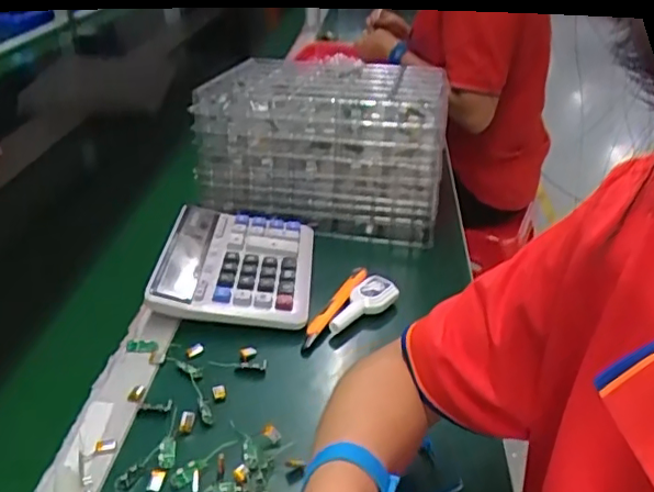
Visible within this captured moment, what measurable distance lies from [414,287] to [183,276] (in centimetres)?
36.0

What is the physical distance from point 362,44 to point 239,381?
861 millimetres

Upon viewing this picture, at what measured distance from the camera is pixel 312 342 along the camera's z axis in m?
0.586

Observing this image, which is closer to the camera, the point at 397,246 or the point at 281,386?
the point at 281,386

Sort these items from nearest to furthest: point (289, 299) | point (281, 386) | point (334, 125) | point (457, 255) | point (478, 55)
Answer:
1. point (281, 386)
2. point (289, 299)
3. point (334, 125)
4. point (457, 255)
5. point (478, 55)

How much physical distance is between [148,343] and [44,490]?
157mm

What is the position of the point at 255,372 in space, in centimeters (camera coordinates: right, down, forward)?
(-6.4, 11.2, 55.0)

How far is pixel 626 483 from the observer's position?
0.872ft

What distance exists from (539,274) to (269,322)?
1.031ft

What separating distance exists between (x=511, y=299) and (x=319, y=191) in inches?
16.26

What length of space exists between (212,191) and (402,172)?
0.755 feet

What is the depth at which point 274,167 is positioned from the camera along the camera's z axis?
728 millimetres

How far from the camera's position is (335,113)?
69.0cm

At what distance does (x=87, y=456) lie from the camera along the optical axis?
468 mm

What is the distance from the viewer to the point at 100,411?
509 mm

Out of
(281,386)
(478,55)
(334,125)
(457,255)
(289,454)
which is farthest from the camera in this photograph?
(478,55)

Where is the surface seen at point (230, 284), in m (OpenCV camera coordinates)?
(-0.095, 0.038, 0.612)

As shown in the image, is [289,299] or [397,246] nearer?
[289,299]

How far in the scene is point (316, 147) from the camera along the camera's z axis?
2.357 feet

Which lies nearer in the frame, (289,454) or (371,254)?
(289,454)

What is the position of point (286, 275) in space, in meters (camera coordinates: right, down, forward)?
(-0.041, 0.030, 0.634)

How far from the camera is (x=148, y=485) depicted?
446 mm

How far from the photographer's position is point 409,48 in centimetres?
106.0
